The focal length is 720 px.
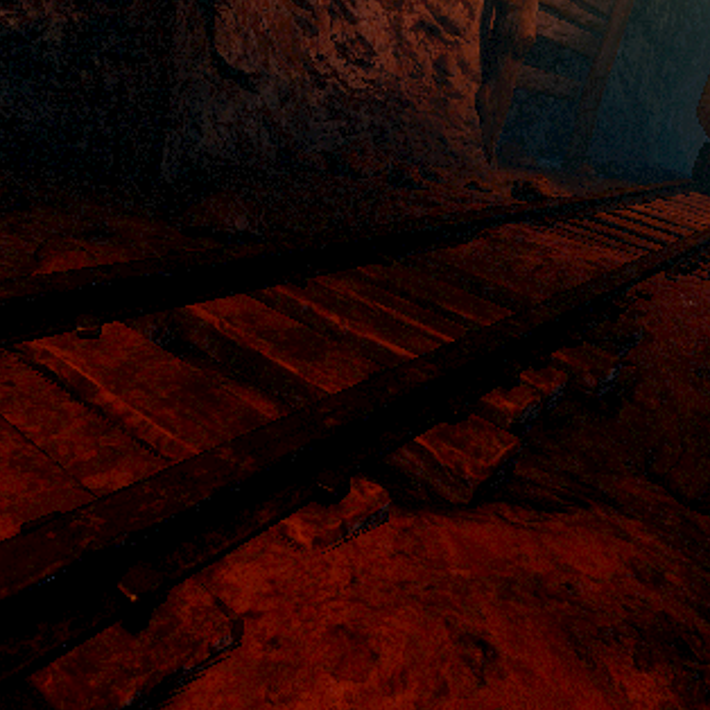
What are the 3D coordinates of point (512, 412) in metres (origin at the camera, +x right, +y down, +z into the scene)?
(0.38, 0.13, 1.77)

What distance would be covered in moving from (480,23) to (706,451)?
4.93 meters

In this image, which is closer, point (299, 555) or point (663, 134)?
point (299, 555)

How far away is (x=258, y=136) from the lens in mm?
4554

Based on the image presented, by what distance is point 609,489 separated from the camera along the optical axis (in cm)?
185

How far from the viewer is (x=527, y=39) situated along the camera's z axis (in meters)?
5.86

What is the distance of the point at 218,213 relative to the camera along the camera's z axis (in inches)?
118

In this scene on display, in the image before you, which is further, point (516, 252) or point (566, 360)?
point (516, 252)

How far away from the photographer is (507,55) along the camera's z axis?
596 cm

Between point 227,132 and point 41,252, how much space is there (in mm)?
2203

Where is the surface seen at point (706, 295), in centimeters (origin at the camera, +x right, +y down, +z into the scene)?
(150, -27, 302)

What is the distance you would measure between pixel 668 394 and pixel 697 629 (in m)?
1.29

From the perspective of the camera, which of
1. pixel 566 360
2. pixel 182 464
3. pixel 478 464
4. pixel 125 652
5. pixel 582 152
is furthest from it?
pixel 582 152

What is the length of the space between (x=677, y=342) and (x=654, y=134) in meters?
9.80

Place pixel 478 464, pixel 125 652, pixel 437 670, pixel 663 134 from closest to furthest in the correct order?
pixel 125 652 → pixel 437 670 → pixel 478 464 → pixel 663 134

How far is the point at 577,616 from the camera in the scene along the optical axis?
1.20 meters

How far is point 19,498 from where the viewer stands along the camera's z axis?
1123 millimetres

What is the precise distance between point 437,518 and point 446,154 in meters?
5.25

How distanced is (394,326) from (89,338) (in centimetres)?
82

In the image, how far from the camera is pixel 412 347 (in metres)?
1.95

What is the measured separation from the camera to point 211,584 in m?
1.10

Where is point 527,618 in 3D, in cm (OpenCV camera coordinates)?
(27, 40, 117)

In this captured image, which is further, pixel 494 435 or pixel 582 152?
pixel 582 152
